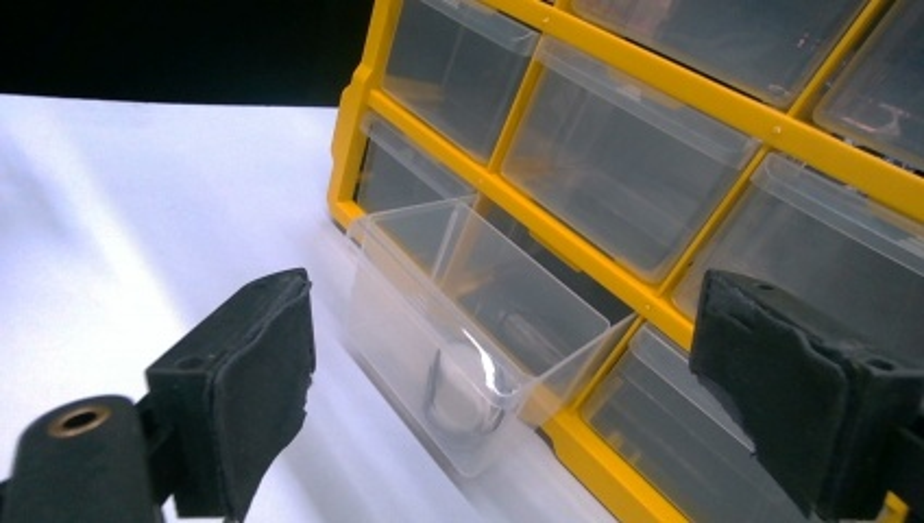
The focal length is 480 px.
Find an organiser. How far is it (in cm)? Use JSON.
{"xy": [626, 162], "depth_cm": 23.4}
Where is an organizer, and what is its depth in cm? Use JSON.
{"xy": [563, 86], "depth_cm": 24.8}
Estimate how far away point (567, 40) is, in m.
0.237
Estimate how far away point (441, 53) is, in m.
0.298
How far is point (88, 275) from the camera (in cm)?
27.7
